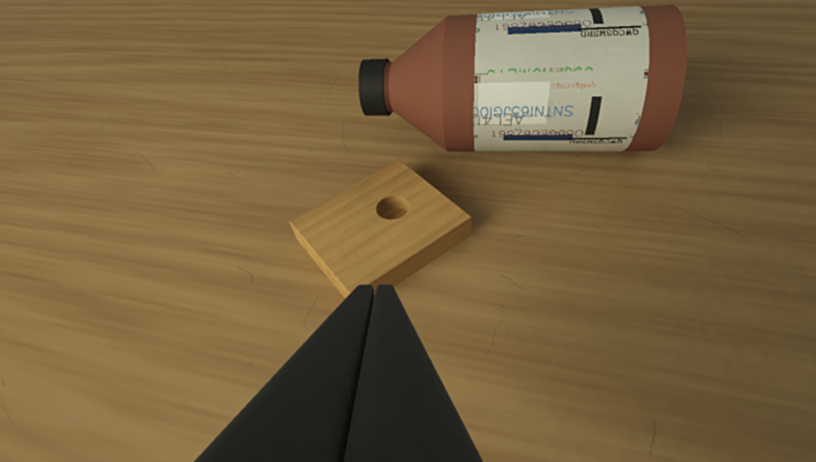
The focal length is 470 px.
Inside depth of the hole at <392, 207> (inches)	0.4 inches
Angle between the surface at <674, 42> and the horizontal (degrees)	32°
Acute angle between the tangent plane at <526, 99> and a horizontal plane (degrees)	69°
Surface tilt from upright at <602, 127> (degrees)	5°
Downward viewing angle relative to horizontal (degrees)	48°
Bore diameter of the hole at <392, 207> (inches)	0.6 inches
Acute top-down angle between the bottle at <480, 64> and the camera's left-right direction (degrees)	8°
